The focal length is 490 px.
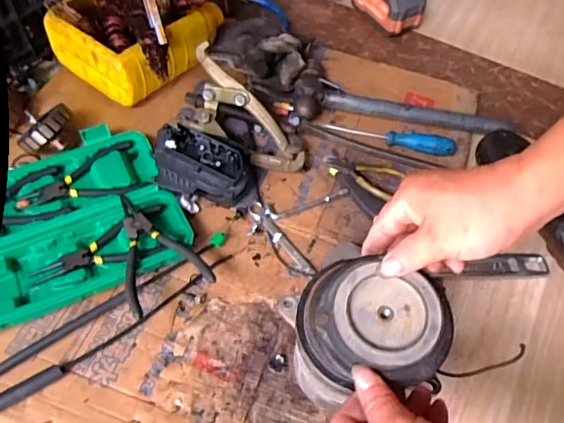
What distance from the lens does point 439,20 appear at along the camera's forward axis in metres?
0.924

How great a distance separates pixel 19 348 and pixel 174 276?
18.3cm

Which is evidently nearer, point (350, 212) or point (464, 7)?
point (350, 212)

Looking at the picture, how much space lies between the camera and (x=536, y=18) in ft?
3.173

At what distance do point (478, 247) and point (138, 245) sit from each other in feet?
1.332

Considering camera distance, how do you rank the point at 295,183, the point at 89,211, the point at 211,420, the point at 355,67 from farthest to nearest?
the point at 355,67 → the point at 295,183 → the point at 89,211 → the point at 211,420

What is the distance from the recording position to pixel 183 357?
54.5cm

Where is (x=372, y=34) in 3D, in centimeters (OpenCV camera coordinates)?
(16.7, -32.5, 89.4)

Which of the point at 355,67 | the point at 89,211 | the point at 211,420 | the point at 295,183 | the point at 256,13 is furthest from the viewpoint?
the point at 256,13

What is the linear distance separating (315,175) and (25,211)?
0.384m

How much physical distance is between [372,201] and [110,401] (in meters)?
0.393

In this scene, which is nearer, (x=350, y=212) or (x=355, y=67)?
(x=350, y=212)

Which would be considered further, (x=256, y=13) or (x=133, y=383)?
(x=256, y=13)

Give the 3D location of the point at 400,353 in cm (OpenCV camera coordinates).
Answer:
(8.4, 10.1, 34.7)

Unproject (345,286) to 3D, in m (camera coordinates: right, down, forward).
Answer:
(0.049, 0.058, 0.373)

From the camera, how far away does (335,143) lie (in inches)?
28.28

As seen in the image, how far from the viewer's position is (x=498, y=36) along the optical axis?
912 millimetres

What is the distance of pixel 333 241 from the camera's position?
0.633 metres

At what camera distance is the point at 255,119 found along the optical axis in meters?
0.679

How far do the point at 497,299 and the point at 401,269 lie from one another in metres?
0.318

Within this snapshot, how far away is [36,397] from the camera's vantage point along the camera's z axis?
1.666 feet

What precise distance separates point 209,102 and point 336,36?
316mm

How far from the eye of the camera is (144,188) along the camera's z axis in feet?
2.070
